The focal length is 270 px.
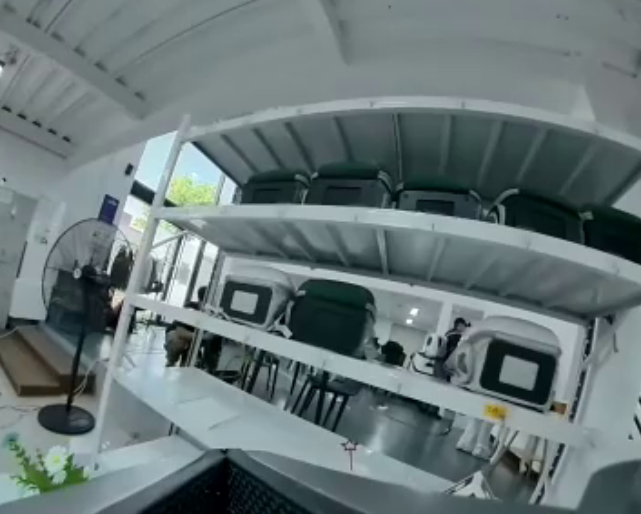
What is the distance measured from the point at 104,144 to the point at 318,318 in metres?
3.310

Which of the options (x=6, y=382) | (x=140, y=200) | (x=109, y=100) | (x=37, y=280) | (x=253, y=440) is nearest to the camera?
(x=253, y=440)

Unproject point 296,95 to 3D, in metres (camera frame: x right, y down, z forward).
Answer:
(-0.100, -1.085, 1.803)

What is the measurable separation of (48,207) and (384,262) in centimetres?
395.1

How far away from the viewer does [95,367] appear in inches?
73.33

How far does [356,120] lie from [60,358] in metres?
2.947

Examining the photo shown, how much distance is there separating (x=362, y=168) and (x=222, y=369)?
7.772 feet

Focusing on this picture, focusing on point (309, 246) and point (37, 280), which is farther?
point (37, 280)

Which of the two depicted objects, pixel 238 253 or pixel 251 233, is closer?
pixel 251 233

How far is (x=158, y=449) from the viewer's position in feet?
3.534

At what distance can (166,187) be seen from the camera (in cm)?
116.3

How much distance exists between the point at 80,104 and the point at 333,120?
2.981m

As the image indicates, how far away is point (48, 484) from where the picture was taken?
5.90 inches

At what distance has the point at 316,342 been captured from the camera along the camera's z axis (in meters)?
0.947

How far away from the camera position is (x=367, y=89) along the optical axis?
166.5cm

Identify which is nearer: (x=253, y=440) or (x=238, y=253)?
(x=253, y=440)

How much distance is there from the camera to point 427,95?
1.574 m

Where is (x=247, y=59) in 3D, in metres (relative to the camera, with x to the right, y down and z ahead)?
(-0.429, -1.508, 1.875)

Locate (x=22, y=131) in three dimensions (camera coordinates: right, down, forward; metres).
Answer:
(-3.519, -1.910, 2.103)

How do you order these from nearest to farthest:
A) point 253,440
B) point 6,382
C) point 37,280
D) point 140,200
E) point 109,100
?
point 253,440, point 6,382, point 109,100, point 37,280, point 140,200

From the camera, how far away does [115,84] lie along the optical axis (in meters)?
1.892

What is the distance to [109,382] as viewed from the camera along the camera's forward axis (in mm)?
913

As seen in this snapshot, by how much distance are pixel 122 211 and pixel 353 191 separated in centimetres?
431.7
